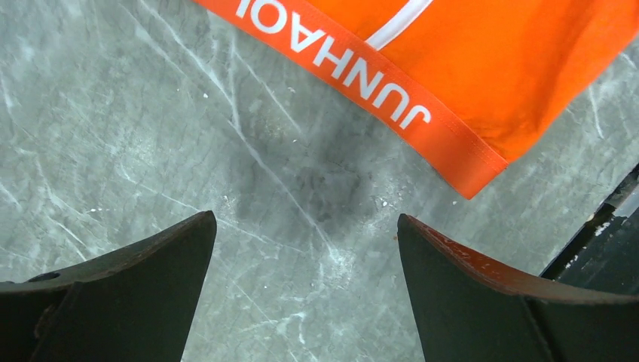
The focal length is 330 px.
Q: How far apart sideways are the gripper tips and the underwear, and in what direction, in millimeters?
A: right by 88
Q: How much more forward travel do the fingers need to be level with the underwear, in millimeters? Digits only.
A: 83
